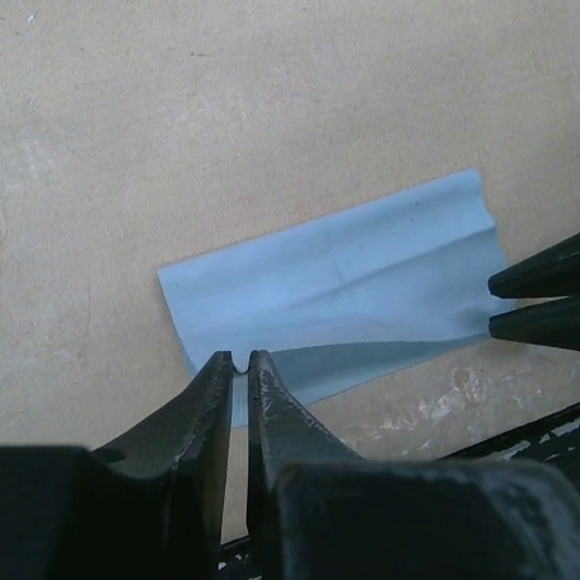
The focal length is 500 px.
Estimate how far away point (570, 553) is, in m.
0.031
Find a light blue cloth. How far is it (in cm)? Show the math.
Position in the image: (368, 290)
Edge pixels: (185, 351), (500, 250)
Apparent size = √((500 − 185)² + (351 − 250)²) = 331 px
Real size ≈ 13.6 cm
Depth = focal length × real size ÷ apparent size = 500 × 13.6 ÷ 331 = 20.5 cm
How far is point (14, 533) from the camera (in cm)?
3.0
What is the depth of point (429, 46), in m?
0.214
